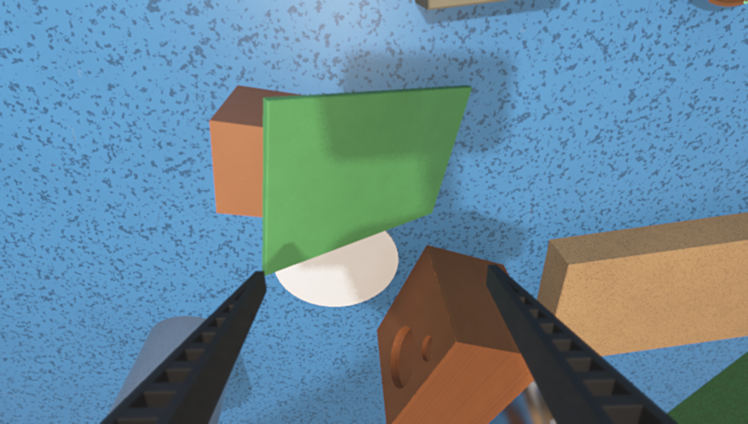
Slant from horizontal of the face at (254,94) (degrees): 90
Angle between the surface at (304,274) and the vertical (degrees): 90
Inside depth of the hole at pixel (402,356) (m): 0.007
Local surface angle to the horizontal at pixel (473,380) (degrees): 0
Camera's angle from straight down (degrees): 35
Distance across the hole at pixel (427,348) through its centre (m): 0.017
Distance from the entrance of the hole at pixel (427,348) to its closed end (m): 0.003
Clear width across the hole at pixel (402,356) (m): 0.045
